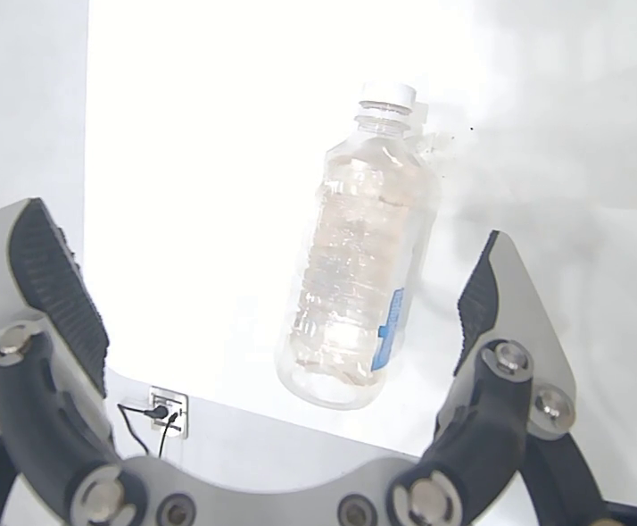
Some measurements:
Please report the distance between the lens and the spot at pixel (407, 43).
Estimated at 255 millimeters.
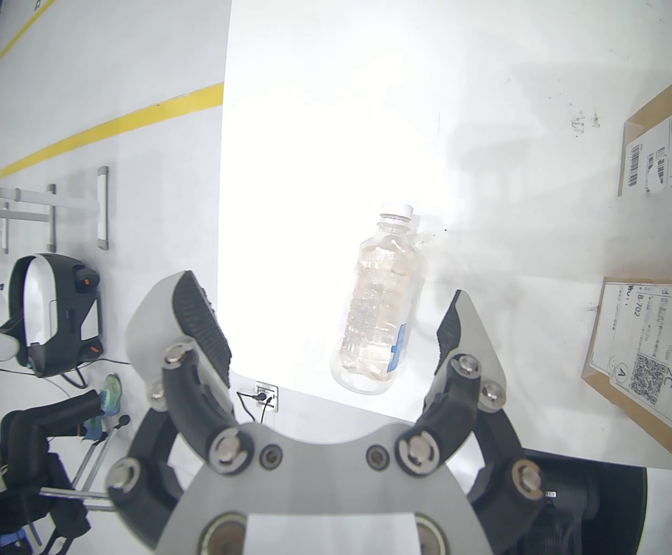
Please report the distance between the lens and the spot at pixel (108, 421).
Estimated at 1511 millimeters.
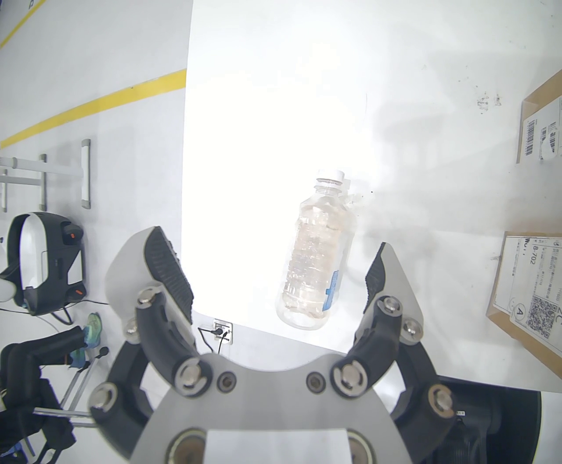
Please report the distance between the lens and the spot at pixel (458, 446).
Estimated at 492 millimeters.
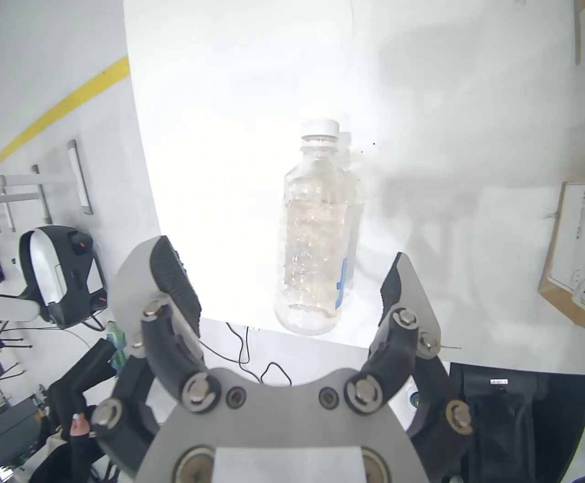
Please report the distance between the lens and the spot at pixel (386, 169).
Estimated at 191 millimeters.
